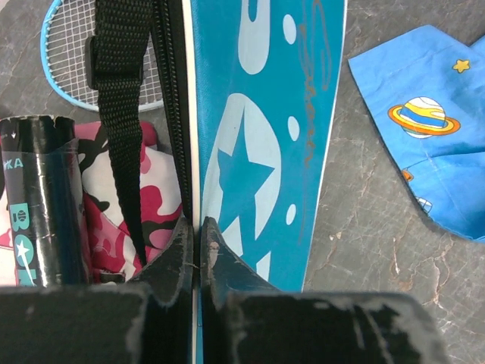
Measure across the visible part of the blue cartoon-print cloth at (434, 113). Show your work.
Physical span: about 17.9 cm
Endpoints: (434, 28), (434, 221)
Span in pixels = 221 - 28 = 193 px
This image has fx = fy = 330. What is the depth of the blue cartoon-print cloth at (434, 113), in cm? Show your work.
Depth = focal length * physical span / span in pixels = 330 * 17.9 / 193 = 30.6 cm
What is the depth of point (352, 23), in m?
0.327
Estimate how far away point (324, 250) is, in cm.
32.0
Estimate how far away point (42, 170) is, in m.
0.285
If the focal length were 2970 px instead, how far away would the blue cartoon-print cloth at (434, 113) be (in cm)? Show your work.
Depth = focal length * physical span / span in pixels = 2970 * 17.9 / 193 = 275.5 cm
